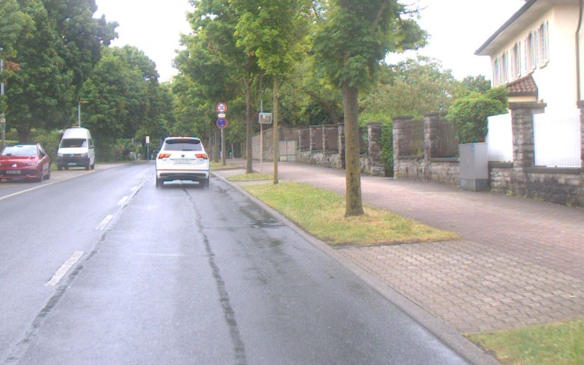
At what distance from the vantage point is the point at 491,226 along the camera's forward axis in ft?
43.3

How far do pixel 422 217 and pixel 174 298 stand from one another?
24.9 feet

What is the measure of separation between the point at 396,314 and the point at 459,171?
54.7 ft

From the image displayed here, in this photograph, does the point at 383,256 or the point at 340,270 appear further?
the point at 383,256

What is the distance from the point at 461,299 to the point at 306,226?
661 centimetres

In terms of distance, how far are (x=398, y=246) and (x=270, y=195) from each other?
991 cm

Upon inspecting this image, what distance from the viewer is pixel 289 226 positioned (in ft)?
48.3

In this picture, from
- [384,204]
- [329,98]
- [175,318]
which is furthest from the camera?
[329,98]

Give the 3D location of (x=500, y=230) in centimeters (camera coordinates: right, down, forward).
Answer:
(295, 64, 1272)

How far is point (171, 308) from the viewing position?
7.64 metres

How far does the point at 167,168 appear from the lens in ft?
92.0

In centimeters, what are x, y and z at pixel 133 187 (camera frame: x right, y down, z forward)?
(-479, 16, 2594)

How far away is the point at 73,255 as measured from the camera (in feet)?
35.5

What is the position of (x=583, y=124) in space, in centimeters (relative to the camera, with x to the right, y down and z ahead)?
(547, -105, 1688)

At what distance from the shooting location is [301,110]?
56.6 m

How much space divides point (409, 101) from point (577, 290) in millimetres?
26809

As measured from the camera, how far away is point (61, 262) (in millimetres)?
10167

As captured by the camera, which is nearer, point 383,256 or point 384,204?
point 383,256

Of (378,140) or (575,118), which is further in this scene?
(378,140)

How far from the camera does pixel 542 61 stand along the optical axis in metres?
36.1

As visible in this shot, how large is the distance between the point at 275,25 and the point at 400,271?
57.8 ft

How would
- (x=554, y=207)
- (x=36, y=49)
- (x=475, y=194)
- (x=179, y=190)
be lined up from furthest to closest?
(x=36, y=49) > (x=179, y=190) > (x=475, y=194) > (x=554, y=207)

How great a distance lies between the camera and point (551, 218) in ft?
46.1
